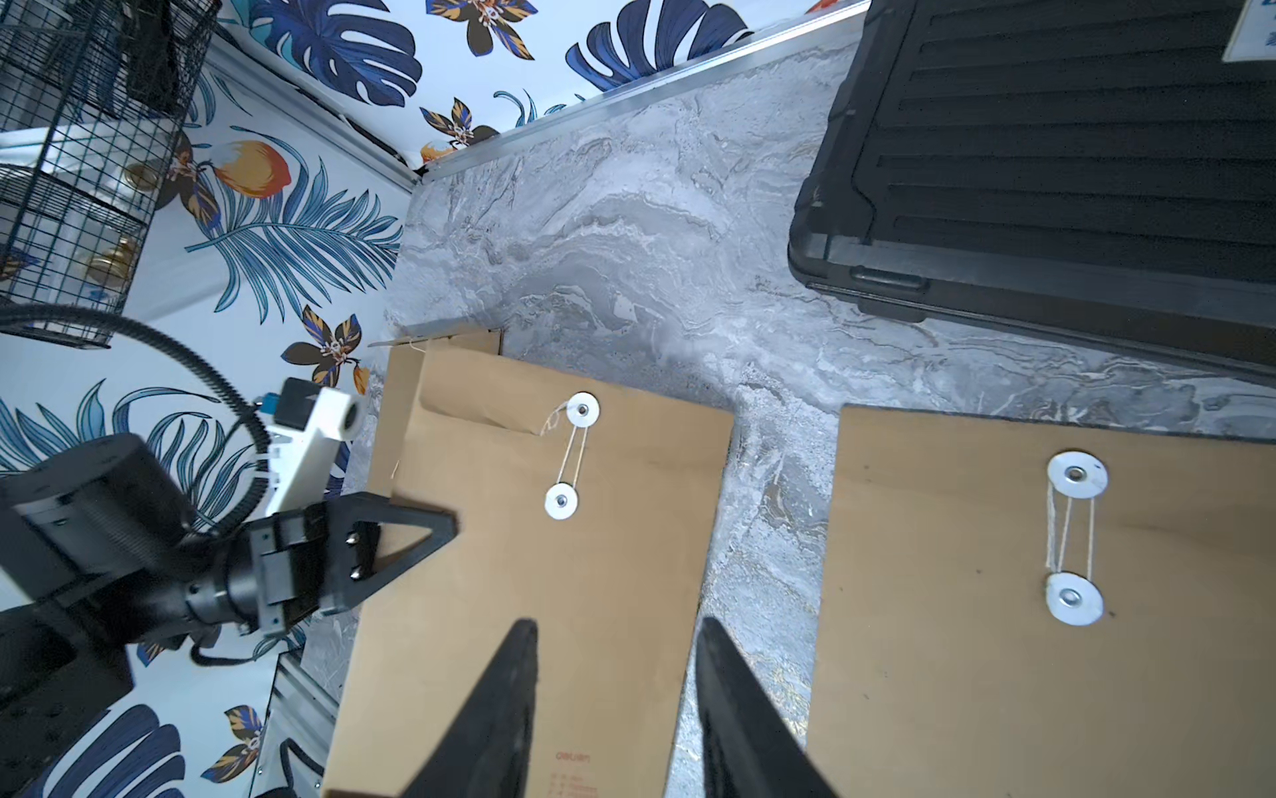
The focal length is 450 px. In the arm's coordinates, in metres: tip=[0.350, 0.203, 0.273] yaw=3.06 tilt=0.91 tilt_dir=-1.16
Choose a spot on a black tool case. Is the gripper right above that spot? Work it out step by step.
Black tool case: at (1039, 187)
Where the gripper would land: (819, 576)
Offset right in the image ~ 0.140 m
Offset up in the image ~ 0.185 m
Image right, in the arm's axes = (cos(yaw), sin(yaw)) = (cos(3.06), sin(3.06)) = (-0.997, 0.082)
Image up, in the arm's axes = (-sin(yaw), cos(yaw)) = (-0.082, -0.997)
Move = offset right * image right + offset up * image up = 0.140 * (-0.997, 0.082) + 0.185 * (-0.082, -0.997) = (-0.155, -0.173) m
Target = tip + move = (0.350, 0.203) + (-0.155, -0.173) = (0.195, 0.030) m
Distance to move = sqrt((-0.155)**2 + (-0.173)**2) = 0.232 m
Lined up (within 0.02 m)? 0.232 >= 0.02, so no
